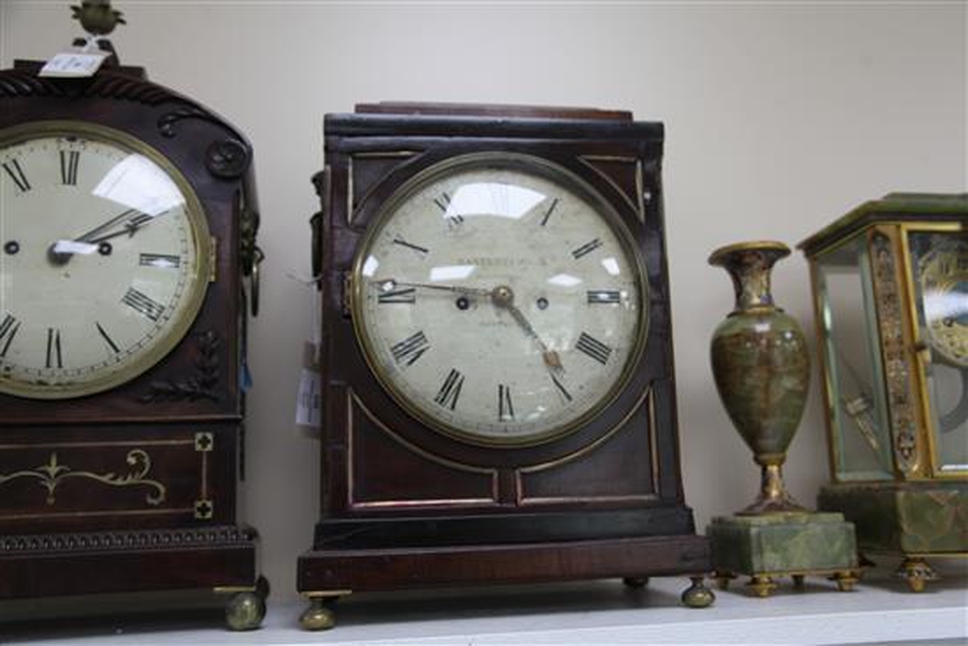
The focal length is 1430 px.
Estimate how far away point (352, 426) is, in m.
1.03
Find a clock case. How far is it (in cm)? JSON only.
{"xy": [456, 481], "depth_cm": 103.3}
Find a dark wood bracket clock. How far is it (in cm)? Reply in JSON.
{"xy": [495, 354], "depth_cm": 104.8}
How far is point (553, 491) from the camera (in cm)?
104.0
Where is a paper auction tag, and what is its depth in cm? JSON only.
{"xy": [310, 393], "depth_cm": 112.2}
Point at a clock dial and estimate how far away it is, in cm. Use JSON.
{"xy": [498, 300], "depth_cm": 105.2}
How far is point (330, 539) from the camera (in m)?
1.00
